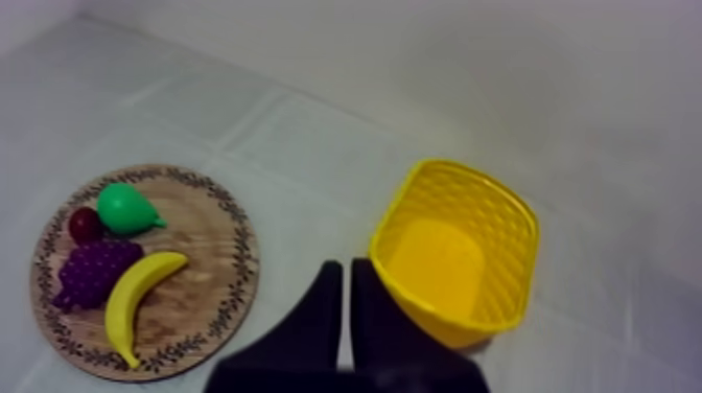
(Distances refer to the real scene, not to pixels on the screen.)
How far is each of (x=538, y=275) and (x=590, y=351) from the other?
0.475 ft

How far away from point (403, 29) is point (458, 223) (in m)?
0.304

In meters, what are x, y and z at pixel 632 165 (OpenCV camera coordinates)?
(0.451, -0.053, 0.568)

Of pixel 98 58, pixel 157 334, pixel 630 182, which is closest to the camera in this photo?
pixel 157 334

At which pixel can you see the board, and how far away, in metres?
(213, 261), 0.465 metres

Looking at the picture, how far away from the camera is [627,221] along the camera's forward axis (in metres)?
0.628

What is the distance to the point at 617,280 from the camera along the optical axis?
0.590 meters

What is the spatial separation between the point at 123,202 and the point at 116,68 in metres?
0.392

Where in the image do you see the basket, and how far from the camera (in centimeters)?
(457, 252), 55.4 centimeters

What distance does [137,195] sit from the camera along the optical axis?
0.451 m

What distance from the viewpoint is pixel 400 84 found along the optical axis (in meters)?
0.646

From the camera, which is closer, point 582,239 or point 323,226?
point 323,226

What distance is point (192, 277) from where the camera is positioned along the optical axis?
44.7 cm

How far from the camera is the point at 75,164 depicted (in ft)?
1.661

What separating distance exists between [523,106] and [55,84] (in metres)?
0.856

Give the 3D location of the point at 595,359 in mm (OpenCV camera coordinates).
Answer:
(339, 235, 486)

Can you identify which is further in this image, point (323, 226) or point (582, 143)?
point (582, 143)

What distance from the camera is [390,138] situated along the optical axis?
2.239 ft

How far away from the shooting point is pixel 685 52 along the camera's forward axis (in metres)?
0.431
